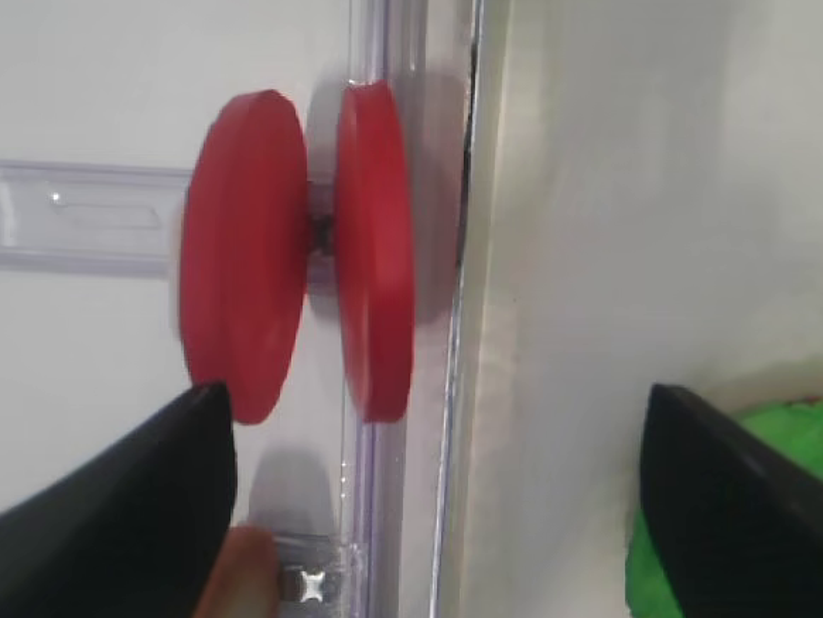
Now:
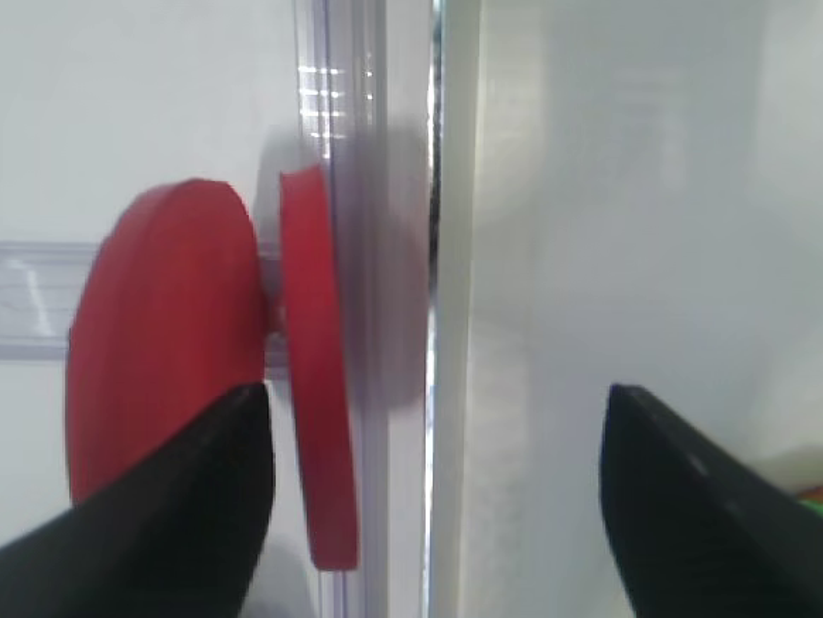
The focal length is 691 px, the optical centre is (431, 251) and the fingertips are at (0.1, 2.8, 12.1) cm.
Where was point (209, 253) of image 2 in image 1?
[277, 168]
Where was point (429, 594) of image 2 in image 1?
[442, 499]
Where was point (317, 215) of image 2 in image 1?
[388, 127]
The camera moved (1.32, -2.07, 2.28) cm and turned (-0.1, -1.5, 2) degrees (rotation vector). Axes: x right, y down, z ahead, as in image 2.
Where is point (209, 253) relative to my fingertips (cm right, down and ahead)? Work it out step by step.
Match in image 1: (277, 168)
Lens distortion: small
Corrected for the turn = (277, 168) rotated by (0.1, 1.5, -2) degrees = (293, 172)
Disparity in x = 293 − 209 = 84 px
Pixels from centre = 293 − 431 = -138 px
Depth = (focal length × move right − pixels from centre × move ahead) ÷ disparity = (691 × 1.32 − (-138) × 2.28) ÷ 84 = (912.12 − (-314.64)) ÷ 84 = 1226.76 ÷ 84 = 14.6 cm
Right of the camera = (x − centre x) × depth ÷ focal length = (209 − 431) × 14.6 ÷ 691 = -4.7 cm
Down from the camera = (y − centre y) × depth ÷ focal length = (253 − 251) × 14.6 ÷ 691 = 0.0 cm
From the fingertips = (right, down, depth) − fingertips = (-4.7, 0.0, 14.6) − (0.1, 2.8, 12.1) = (-4.8, -2.8, 2.5) cm
Is that point where the fingertips would close? no
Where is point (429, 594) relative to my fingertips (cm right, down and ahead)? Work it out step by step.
Match in image 1: (442, 499)
Lens distortion: small
Corrected for the turn = (442, 499) rotated by (0.1, 1.5, -2) degrees = (469, 497)
Disparity in y = 497 − 594 = -97 px
Pixels from centre = 497 − 251 = 246 px
Depth = (focal length × move down − pixels from centre × move ahead) ÷ disparity = (691 × (-2.07) − 246 × 2.28) ÷ (-97) = (-1430.37 − 560.88) ÷ (-97) = -1991.25 ÷ (-97) = 20.5 cm
Right of the camera = (x − centre x) × depth ÷ focal length = (429 − 431) × 20.5 ÷ 691 = -0.1 cm
Down from the camera = (y − centre y) × depth ÷ focal length = (594 − 251) × 20.5 ÷ 691 = 10.2 cm
From the fingertips = (right, down, depth) − fingertips = (-0.1, 10.2, 20.5) − (0.1, 2.8, 12.1) = (-0.2, 7.4, 8.4) cm
Is that point where the fingertips would close? no
